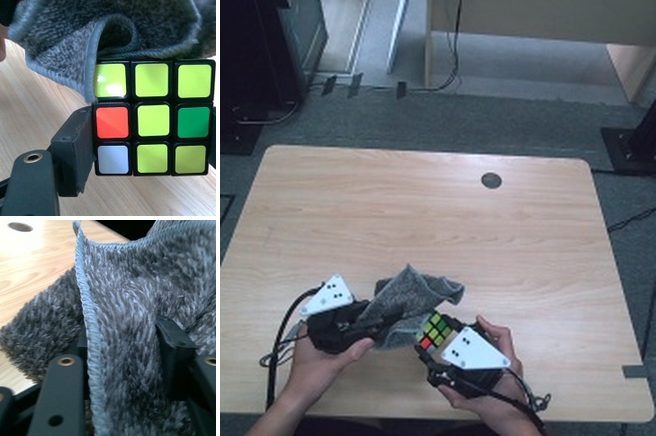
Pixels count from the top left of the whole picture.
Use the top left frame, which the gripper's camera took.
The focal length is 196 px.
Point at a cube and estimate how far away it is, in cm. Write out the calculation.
Location: (153, 117)
Edges: (92, 116), (211, 118)
Span in the image = sqrt((211 - 92)^2 + (118 - 116)^2) = 119 px
Real span ≈ 5.4 cm
Depth = focal length * real span / span in the image = 196 * 5.4 / 119 = 8.9 cm
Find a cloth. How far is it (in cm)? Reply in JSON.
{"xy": [124, 30], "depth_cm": 11.0}
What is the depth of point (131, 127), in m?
0.09
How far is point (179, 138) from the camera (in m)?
0.09
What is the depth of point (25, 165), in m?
0.06
